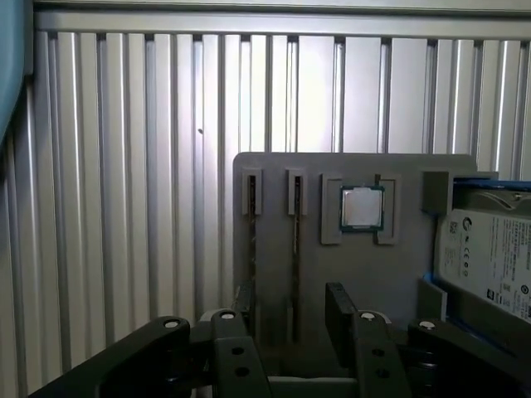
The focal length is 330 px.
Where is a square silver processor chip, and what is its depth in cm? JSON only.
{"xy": [362, 202], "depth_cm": 26.4}
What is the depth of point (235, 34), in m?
0.270
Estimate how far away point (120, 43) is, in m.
0.269
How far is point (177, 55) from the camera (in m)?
0.271
